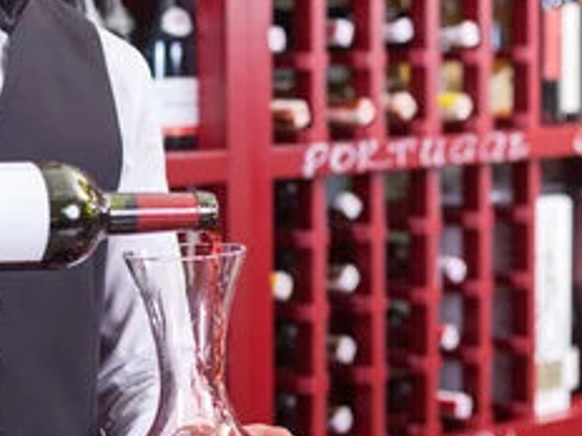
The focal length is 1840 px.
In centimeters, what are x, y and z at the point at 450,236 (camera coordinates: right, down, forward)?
(29, 3, 348)

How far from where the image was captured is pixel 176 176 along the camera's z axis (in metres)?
2.68

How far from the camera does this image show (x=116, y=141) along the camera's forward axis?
192 cm

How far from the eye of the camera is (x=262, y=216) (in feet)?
9.26

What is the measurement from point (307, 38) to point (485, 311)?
2.06 ft

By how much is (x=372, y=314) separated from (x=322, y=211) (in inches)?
8.3

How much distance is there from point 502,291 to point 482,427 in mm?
304

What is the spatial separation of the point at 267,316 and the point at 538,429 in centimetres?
73

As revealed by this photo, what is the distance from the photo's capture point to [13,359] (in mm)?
1728

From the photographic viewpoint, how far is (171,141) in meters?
2.83

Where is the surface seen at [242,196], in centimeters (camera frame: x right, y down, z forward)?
(-7, -3, 279)

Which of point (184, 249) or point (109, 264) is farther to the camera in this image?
point (109, 264)

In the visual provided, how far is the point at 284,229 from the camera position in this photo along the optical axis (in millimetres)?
3025

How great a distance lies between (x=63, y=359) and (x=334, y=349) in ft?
4.34

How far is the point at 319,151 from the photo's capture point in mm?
2920

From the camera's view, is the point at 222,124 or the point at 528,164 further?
the point at 528,164

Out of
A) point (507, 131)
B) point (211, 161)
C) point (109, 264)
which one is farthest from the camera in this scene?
point (507, 131)

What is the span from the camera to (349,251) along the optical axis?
330 cm

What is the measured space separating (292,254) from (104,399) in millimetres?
1203

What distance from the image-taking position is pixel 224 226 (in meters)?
2.80

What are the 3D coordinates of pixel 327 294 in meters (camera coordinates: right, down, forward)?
(0.06, 0.13, 3.15)

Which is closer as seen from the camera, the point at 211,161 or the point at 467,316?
the point at 211,161

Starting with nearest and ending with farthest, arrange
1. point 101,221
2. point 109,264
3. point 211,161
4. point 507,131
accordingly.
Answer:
point 101,221
point 109,264
point 211,161
point 507,131
